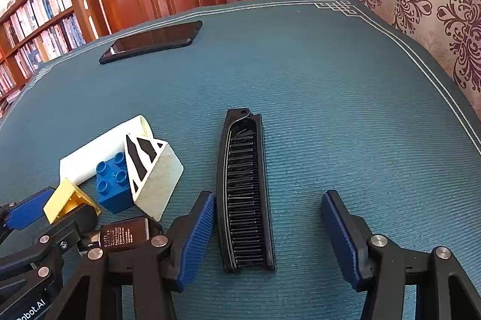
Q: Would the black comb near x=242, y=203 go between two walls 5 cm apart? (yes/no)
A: Yes
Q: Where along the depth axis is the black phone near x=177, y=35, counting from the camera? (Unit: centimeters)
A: 29 cm
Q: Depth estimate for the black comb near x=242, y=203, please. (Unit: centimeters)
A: 12 cm
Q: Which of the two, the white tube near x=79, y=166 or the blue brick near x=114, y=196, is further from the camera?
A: The white tube
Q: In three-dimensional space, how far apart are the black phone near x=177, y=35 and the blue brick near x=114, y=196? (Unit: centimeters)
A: 25 cm
